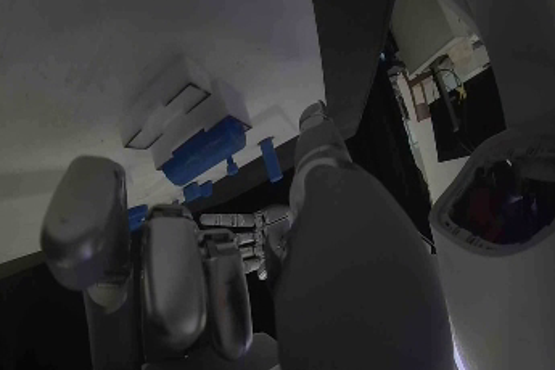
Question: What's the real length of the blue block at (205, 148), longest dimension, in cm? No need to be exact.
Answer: 6

